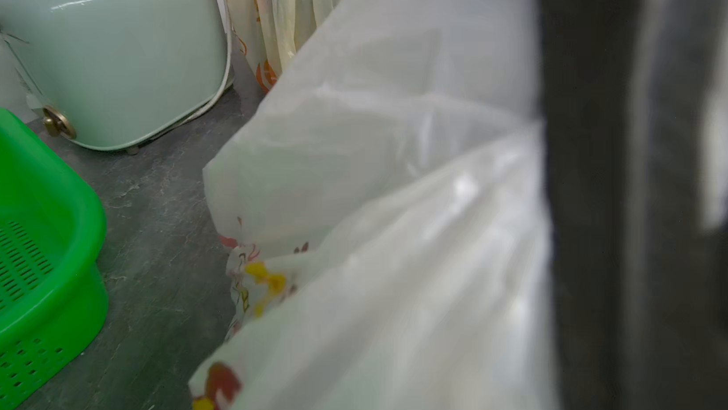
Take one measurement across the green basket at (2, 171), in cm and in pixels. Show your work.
Physical size ≈ 20.5 cm
Edges: (17, 119), (17, 406)
Apparent size = 406 - 119 = 287 px
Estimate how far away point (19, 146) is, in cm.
23.6
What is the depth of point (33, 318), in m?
0.151
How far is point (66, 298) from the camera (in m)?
0.164
